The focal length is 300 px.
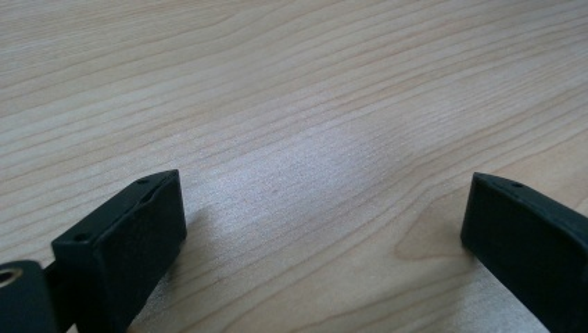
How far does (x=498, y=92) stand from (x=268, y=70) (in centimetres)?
9.9

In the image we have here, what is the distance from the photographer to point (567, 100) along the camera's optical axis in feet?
0.411

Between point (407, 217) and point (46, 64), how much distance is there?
16.3cm

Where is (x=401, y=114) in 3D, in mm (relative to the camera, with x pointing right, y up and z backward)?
(43, 21, -121)

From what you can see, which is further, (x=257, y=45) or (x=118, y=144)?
(x=257, y=45)

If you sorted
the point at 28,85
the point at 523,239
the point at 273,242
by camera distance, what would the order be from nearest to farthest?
the point at 523,239 → the point at 273,242 → the point at 28,85

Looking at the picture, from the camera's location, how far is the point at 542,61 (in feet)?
0.442

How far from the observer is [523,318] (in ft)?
0.294

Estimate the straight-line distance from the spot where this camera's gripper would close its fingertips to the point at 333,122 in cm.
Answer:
2.6

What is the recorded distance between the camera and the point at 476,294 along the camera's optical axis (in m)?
0.092

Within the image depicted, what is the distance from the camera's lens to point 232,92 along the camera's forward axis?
0.126 meters

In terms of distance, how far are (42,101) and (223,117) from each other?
76 mm

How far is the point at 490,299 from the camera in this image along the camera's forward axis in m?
0.092

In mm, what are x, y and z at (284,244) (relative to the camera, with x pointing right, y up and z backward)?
(-3, -26, -99)

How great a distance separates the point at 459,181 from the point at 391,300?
0.050 meters

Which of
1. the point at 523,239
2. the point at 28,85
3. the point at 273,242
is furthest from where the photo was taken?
the point at 28,85

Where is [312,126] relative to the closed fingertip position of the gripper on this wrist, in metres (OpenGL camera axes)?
(-0.002, 0.023, -0.005)

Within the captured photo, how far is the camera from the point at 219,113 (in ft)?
0.397

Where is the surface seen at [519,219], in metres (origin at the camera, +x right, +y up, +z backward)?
(0.052, -0.012, -0.068)

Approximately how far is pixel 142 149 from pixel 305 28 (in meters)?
0.091

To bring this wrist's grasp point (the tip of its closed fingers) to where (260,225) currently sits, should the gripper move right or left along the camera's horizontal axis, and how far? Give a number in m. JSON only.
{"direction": "left", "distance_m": 0.021}

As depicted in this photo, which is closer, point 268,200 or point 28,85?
point 268,200

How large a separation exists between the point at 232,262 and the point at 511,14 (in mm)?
174

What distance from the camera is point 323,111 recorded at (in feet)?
0.400

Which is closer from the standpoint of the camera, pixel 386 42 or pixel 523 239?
pixel 523 239

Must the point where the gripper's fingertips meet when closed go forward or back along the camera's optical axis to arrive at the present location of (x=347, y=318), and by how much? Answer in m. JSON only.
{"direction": "back", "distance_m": 0.024}

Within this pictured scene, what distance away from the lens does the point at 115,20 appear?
0.475 ft
